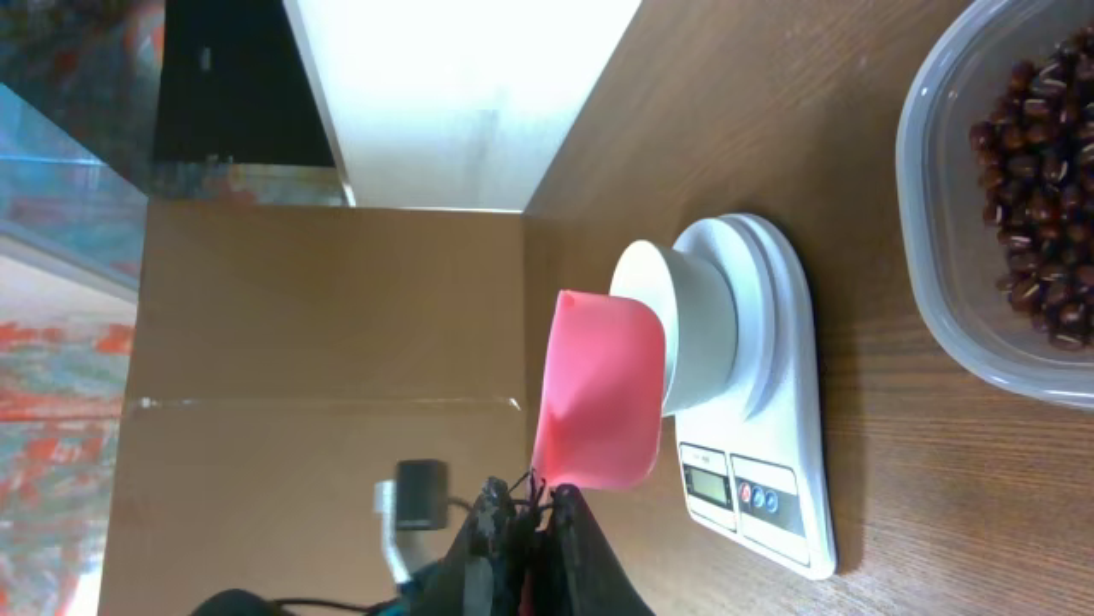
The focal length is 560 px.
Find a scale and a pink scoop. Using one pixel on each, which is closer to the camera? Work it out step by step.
Scale: at (749, 452), depth ≈ 35.1 cm
Pink scoop: at (599, 433), depth ≈ 10.5 cm
Depths: 10.5 < 35.1
Closer to the camera: pink scoop
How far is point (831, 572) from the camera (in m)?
0.30
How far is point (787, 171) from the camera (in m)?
0.35
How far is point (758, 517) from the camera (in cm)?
34.9
